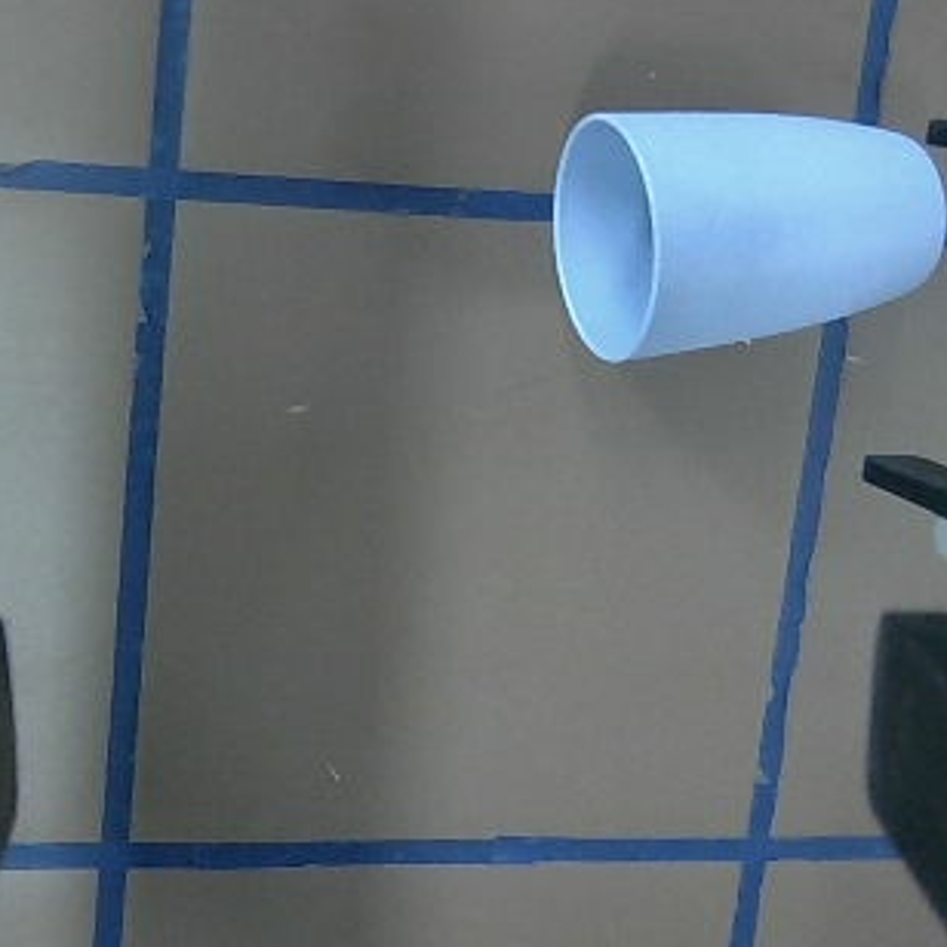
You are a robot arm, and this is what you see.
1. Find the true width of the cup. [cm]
~6.8 centimeters.
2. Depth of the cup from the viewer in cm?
~41.3 centimeters.
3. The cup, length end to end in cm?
~11.9 centimeters.
